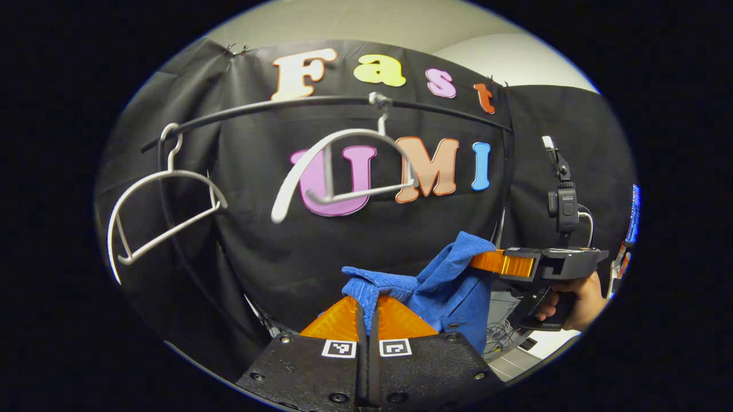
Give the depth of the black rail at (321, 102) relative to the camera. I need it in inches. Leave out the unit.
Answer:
9
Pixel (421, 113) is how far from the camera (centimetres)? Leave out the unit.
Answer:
67
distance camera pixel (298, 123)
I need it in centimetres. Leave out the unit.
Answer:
56
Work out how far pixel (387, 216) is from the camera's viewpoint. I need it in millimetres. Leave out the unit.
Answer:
754
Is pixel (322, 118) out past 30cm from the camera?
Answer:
Yes
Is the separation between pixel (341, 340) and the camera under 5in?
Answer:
Yes
